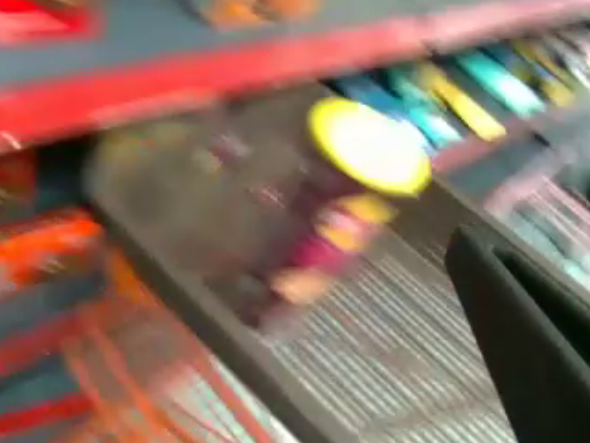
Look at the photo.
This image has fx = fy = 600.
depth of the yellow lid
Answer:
404 mm
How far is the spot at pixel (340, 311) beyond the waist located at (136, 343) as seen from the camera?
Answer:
not visible
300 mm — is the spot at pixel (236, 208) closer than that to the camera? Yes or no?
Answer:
no
